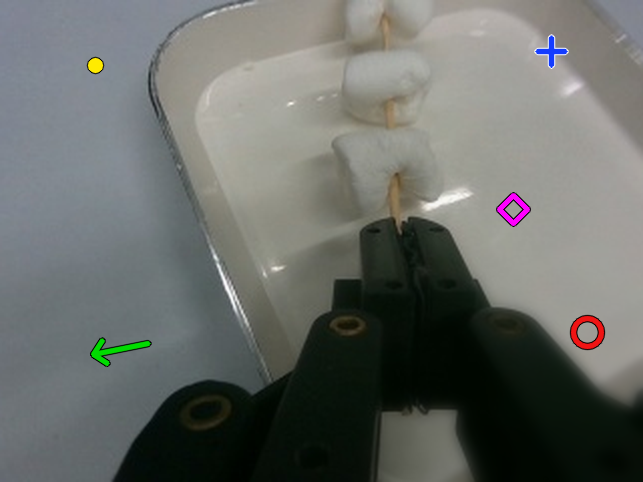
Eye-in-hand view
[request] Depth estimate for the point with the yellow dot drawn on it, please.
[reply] 147 mm
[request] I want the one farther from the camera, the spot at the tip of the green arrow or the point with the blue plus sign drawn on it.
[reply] the point with the blue plus sign drawn on it
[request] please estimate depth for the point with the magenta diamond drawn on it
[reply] 128 mm
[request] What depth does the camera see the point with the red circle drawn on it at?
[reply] 113 mm
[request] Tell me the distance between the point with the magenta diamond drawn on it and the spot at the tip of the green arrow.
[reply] 120 mm
